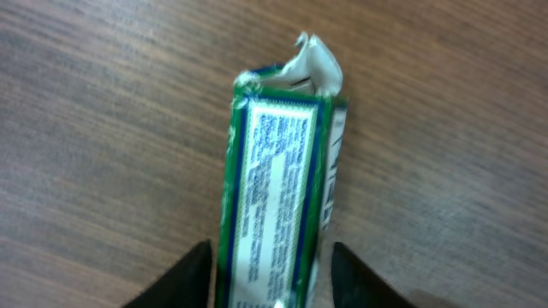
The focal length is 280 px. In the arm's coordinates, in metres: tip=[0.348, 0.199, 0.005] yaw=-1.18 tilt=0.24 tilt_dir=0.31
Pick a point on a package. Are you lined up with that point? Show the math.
Package: pixel (288, 116)
Going straight down, the gripper lands at: (270, 255)
Offset right in the picture ≈ 0.005 m
Offset up in the picture ≈ 0.048 m
Picture right, in the arm's axes = (cos(yaw), sin(yaw)) = (cos(-1.18), sin(-1.18)) = (0.381, -0.925)
Picture up, in the arm's axes = (-sin(yaw), cos(yaw)) = (0.925, 0.381)
Move = offset right × picture right + offset up × picture up = 0.005 × (0.381, -0.925) + 0.048 × (0.925, 0.381) = (0.046, 0.014) m
Goal = tip + move = (0.348, 0.199) + (0.046, 0.014) = (0.394, 0.213) m
Length of the move = √(0.046² + 0.014²) = 0.048 m
Lined up (within 0.02 m)? 0.048 ≥ 0.02, so no
